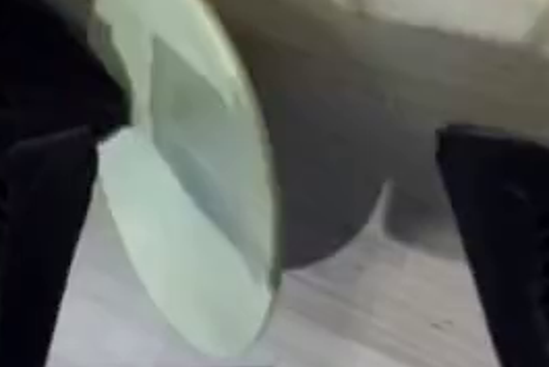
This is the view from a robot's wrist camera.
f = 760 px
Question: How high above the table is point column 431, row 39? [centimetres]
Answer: 0.0 cm.

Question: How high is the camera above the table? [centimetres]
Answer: 18.3 cm.

